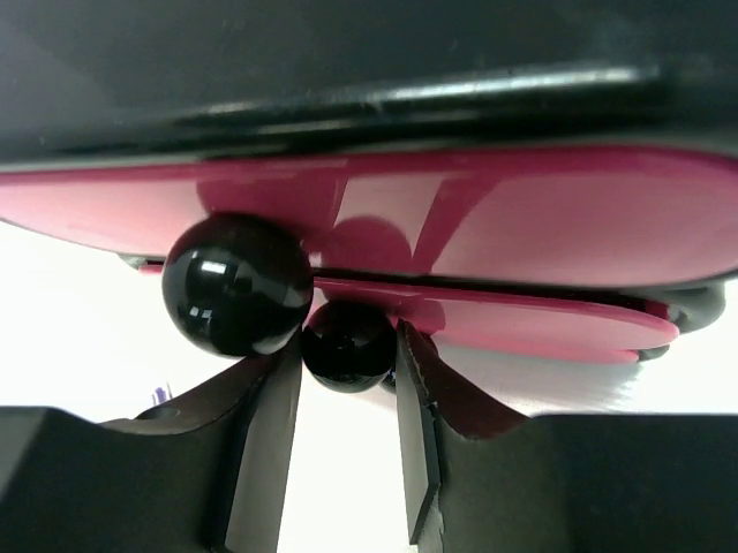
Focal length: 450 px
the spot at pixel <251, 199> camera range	8 cm
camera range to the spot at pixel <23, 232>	39 cm
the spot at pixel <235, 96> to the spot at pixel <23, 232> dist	44 cm
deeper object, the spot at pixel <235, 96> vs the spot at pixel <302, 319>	the spot at pixel <302, 319>
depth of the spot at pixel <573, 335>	14 cm
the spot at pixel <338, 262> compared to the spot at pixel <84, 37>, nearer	the spot at pixel <84, 37>
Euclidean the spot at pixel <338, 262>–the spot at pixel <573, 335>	8 cm
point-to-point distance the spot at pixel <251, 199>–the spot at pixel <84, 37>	4 cm
